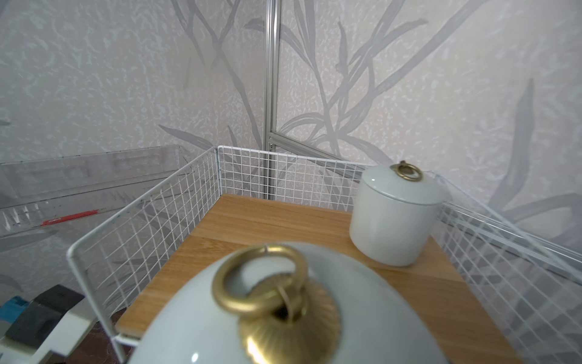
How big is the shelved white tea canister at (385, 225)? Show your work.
True span ≈ 9.7 cm
Endpoints: (371, 258), (413, 165)
Span in the image = √((413 − 371)² + (258 − 165)²) = 102 px
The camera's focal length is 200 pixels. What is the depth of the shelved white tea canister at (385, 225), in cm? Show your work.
Depth = focal length × true span ÷ span in the image = 200 × 9.7 ÷ 102 = 19.0 cm
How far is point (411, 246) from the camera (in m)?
0.193
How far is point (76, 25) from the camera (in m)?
0.375
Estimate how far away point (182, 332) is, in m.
0.054
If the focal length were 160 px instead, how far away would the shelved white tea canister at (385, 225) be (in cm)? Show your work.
Depth = focal length × true span ÷ span in the image = 160 × 9.7 ÷ 102 = 15.2 cm
